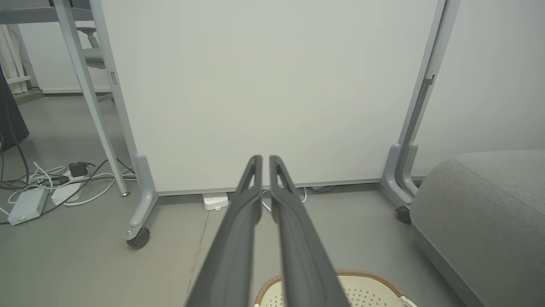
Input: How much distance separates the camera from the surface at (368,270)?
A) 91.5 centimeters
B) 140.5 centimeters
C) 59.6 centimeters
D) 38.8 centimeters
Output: C
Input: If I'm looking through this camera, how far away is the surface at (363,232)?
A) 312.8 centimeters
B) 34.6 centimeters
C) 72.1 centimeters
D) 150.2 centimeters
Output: C
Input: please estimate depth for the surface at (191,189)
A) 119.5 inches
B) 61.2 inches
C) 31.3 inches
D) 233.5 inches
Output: C
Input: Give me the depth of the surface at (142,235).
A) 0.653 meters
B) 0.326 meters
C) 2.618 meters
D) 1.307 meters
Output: A
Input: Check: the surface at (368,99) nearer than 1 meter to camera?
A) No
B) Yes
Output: B
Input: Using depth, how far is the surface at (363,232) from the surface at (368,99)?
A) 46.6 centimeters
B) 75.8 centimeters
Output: A
